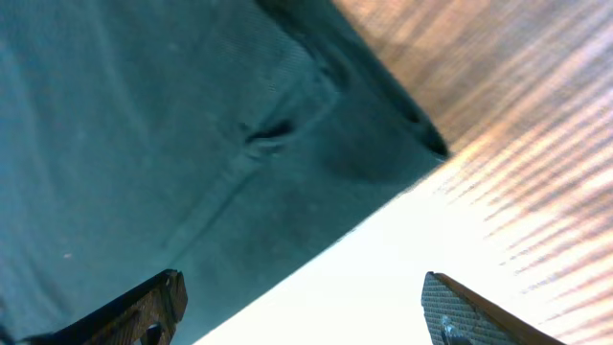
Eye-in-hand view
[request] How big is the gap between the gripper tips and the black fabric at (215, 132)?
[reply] 8.9 centimeters
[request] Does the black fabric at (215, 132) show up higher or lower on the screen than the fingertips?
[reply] higher
